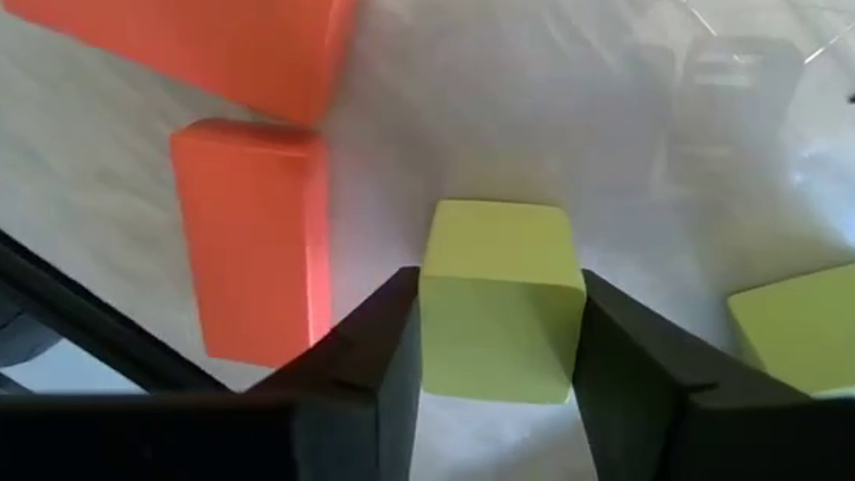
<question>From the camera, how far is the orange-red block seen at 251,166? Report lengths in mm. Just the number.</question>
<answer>105</answer>
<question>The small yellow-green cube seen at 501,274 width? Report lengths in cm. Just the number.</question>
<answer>2.9</answer>
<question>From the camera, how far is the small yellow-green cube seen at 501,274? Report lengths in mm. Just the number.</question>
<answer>88</answer>
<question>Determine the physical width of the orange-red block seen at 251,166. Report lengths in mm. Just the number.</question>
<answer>31</answer>
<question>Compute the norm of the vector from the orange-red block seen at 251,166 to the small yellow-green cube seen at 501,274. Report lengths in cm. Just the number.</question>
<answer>5.6</answer>
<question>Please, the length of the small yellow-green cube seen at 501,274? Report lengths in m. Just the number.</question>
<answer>0.041</answer>
